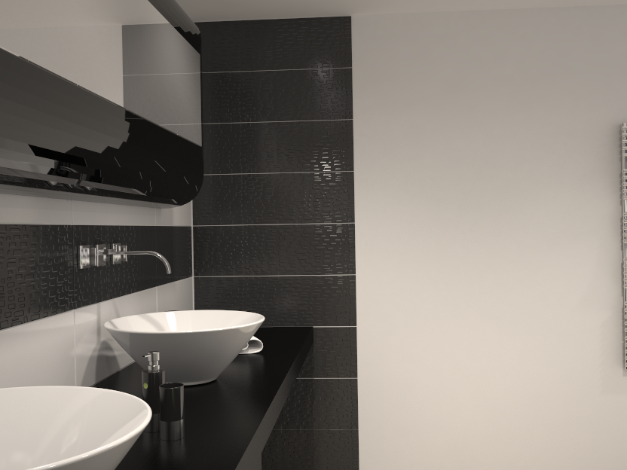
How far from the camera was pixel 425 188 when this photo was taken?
11.7 feet

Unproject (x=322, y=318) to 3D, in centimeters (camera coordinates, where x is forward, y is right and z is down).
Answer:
(363, 5, 46)

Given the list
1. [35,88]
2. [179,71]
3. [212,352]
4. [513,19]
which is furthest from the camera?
[513,19]

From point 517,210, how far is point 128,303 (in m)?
2.06

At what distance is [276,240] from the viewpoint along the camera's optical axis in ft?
12.0

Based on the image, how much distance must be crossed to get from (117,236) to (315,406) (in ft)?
5.25

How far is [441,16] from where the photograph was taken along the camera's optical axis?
3564 mm

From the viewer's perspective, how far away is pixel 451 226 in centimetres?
357

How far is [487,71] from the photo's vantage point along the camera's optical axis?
355 centimetres

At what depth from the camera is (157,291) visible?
3.07m

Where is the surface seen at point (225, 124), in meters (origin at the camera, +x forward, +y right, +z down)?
(3.66, -0.48, -0.60)

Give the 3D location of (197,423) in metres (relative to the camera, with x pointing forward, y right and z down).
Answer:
(1.84, -0.32, 0.52)

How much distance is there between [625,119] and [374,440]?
2.16 meters

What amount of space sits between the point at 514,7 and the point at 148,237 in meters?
2.23

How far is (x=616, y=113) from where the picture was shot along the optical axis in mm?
3496

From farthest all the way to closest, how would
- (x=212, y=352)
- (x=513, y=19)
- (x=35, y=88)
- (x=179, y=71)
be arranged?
1. (x=513, y=19)
2. (x=179, y=71)
3. (x=212, y=352)
4. (x=35, y=88)

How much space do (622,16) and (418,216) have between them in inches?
58.7

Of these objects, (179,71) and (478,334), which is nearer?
(179,71)

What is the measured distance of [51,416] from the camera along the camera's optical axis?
1336mm

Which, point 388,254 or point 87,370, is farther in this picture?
point 388,254

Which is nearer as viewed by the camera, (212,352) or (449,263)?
(212,352)

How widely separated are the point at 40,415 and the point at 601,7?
3.37 m

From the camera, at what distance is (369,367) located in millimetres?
3612
